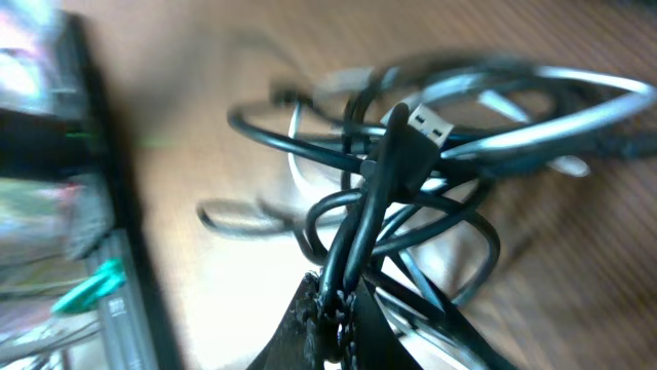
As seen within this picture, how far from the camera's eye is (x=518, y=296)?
145 mm

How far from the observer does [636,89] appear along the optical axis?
0.132 m

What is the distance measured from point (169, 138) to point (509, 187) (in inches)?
10.28

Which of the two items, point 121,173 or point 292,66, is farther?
point 121,173

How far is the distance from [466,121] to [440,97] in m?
0.019

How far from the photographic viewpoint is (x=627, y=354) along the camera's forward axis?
126mm

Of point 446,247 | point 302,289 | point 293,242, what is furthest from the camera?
point 293,242

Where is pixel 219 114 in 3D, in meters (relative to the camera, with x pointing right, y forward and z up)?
(-0.082, 0.258, 0.053)

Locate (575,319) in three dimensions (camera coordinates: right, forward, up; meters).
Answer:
(0.102, 0.135, -0.055)

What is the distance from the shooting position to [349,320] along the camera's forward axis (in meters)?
0.071

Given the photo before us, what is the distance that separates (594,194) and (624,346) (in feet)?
0.192

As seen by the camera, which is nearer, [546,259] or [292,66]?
[546,259]

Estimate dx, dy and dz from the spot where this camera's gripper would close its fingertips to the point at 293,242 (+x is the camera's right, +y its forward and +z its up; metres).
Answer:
(-0.020, 0.115, -0.002)

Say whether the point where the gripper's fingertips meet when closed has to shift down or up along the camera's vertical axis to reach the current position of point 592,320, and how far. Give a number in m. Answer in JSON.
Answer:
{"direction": "down", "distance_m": 0.020}

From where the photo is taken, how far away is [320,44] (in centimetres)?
21.4

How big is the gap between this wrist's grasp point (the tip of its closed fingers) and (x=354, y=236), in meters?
0.021

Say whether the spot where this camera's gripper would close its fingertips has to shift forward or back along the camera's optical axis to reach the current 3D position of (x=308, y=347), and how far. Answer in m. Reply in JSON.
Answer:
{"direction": "back", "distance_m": 0.033}

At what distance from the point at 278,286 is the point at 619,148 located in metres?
0.186

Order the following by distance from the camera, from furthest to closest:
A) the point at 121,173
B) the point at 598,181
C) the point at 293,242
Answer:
the point at 121,173, the point at 293,242, the point at 598,181

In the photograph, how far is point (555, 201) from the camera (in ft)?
0.466

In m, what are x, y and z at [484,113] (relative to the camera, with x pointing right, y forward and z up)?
(0.077, 0.160, 0.034)

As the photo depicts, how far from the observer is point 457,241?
6.33 inches

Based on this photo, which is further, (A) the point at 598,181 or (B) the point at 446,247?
(B) the point at 446,247

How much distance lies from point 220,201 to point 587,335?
221 mm

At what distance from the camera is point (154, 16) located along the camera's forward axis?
32.0 cm

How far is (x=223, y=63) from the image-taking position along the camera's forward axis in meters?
0.262

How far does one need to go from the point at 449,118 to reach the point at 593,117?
0.059 meters
